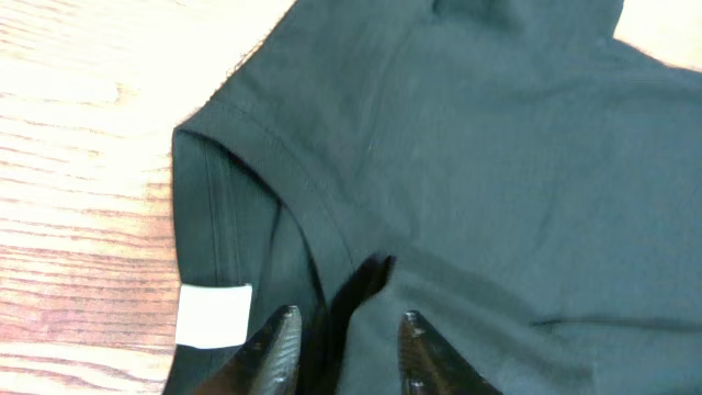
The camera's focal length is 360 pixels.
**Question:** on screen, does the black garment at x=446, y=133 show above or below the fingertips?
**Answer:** above

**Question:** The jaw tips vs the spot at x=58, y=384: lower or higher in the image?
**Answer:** higher

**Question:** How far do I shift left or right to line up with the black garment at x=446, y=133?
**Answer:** right: 0.059 metres

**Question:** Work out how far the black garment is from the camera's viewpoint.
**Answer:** 0.221 metres

